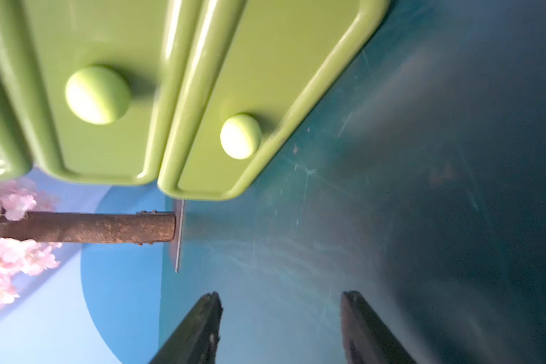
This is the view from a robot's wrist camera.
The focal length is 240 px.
Q: Lining up with the bottom drawer seen at 266,66 — what's the left/right and up/down move for the gripper in centimeters? Answer in a sentence.
A: Move 0.9 centimetres left and 8.2 centimetres up.
Q: Tell me how much farther the gripper must advance to line up with the bottom drawer seen at 266,66. Measure in centimeters. Tell me briefly.
A: About 6.3 centimetres along the axis.
